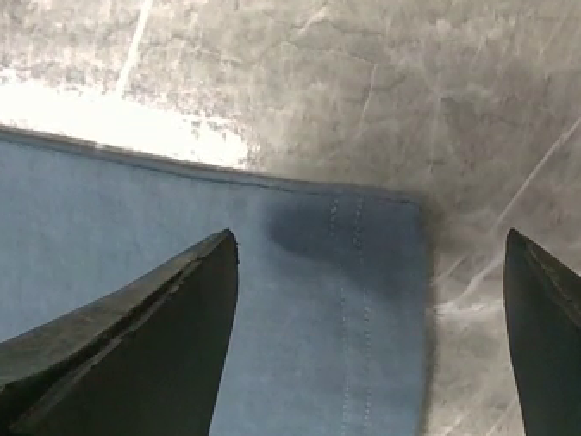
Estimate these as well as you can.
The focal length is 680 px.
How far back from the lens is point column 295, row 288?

17.5 centimetres

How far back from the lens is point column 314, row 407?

19.2 centimetres

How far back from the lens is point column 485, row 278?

16.3 centimetres

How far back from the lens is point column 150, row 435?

10.5 centimetres

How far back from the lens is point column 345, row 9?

14.2 centimetres

